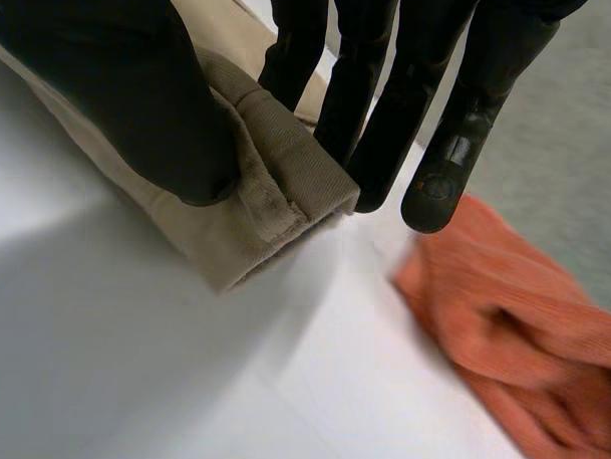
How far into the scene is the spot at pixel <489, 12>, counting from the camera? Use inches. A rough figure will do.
4 inches
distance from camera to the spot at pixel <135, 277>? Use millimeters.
154 millimeters
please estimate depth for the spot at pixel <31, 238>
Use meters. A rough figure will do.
0.14 meters
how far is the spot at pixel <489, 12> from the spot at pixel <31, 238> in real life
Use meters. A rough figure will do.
0.16 meters
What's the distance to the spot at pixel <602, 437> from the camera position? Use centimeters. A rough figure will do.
24 centimeters
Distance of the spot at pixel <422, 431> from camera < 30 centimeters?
Yes
